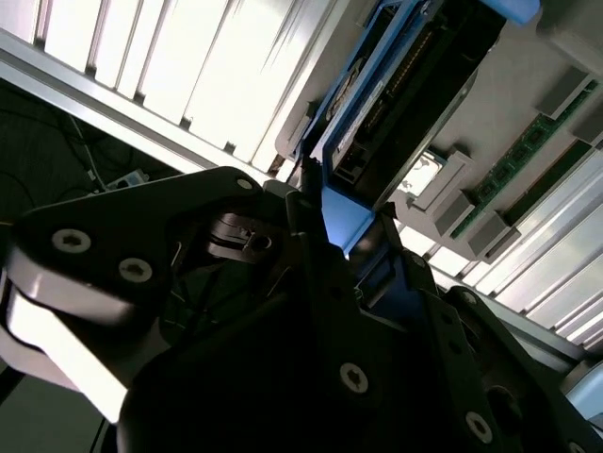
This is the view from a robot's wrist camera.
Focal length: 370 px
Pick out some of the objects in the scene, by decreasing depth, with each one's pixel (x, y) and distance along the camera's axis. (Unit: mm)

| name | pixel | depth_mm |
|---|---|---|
| green memory module | [578, 149] | 263 |
| green memory module | [542, 128] | 251 |

